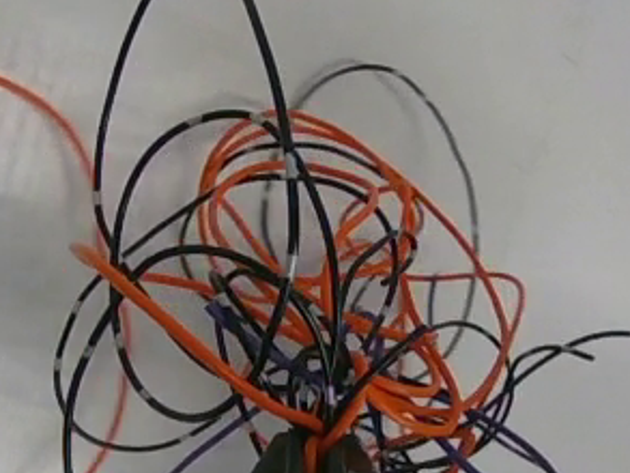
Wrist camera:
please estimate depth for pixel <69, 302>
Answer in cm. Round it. 22 cm.
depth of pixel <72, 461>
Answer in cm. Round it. 23 cm.
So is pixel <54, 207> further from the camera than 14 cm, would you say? Yes.
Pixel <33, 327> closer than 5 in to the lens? No.
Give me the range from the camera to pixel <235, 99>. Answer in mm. 241 mm.
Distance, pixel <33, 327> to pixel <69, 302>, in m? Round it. 0.01 m.
